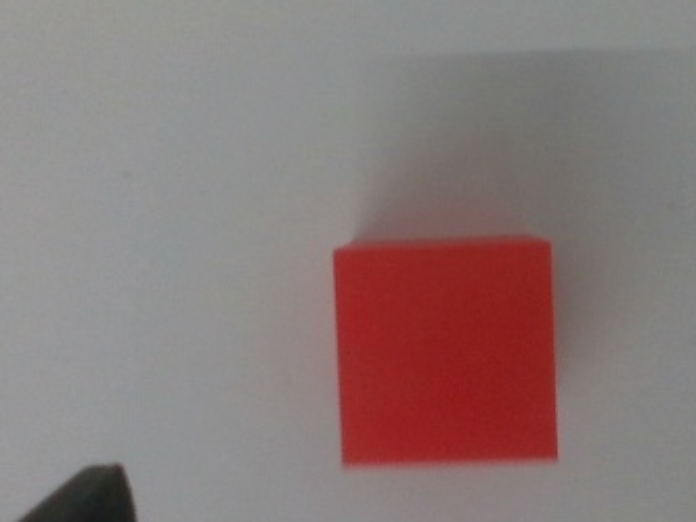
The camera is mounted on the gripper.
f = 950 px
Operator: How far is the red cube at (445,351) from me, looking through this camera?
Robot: 20.6 cm
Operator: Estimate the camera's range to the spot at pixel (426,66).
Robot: 25.5 cm
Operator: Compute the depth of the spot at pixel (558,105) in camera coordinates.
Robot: 25.2 cm
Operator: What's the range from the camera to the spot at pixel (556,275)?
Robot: 25.2 cm
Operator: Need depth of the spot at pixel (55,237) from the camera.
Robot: 26.7 cm
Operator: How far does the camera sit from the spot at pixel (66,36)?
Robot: 26.6 cm
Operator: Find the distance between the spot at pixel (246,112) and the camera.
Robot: 26.1 cm
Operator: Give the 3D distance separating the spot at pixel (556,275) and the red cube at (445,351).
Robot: 6.0 cm
